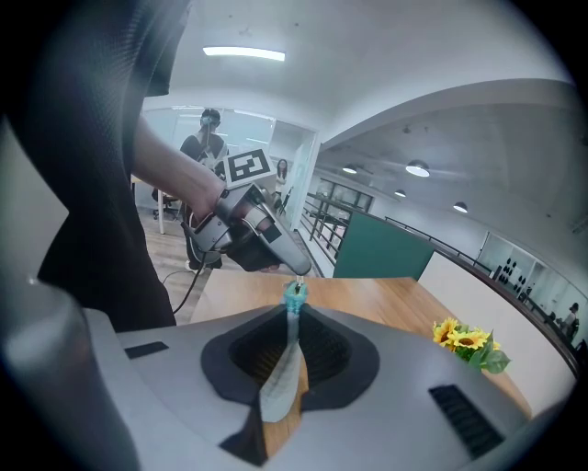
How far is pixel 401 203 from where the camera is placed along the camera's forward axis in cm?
498.5

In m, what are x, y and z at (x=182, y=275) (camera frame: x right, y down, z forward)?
(-1.175, 0.414, 1.186)

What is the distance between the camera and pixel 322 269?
1.828m

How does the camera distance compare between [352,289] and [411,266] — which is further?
[411,266]

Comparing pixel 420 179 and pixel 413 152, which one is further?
pixel 420 179

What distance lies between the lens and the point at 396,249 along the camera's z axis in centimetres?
79.2

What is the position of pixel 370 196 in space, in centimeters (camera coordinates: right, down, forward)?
(297.4, -155.2, 496.4)

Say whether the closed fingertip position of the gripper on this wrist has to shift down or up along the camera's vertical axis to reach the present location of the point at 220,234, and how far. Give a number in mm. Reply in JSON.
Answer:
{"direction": "up", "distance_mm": 55}

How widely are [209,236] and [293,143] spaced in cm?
357.3

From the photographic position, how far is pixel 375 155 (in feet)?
11.735

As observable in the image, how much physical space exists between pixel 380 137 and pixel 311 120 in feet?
5.919

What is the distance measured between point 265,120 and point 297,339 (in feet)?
10.309

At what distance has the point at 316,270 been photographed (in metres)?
1.917

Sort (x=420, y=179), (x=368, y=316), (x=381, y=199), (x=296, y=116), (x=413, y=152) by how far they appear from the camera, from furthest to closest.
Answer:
(x=381, y=199) > (x=420, y=179) > (x=413, y=152) > (x=296, y=116) > (x=368, y=316)

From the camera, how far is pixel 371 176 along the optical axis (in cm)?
461.1

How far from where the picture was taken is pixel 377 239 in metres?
0.922

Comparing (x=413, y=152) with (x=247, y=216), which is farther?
(x=413, y=152)

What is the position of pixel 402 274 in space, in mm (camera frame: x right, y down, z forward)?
(686, 247, 737)

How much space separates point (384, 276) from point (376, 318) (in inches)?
24.57

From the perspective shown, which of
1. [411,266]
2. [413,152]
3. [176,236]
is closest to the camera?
[411,266]

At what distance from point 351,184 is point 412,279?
15.677ft

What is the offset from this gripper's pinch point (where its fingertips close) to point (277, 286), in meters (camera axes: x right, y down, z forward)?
(-0.047, 0.106, 0.311)

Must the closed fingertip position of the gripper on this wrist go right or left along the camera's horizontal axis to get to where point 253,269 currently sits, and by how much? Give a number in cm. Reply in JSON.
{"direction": "left", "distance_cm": 5.7}

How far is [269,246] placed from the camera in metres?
0.165

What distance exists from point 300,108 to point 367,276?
3.070 m

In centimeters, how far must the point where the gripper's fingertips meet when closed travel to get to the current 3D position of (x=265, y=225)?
9.4

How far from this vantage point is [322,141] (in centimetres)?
256.0
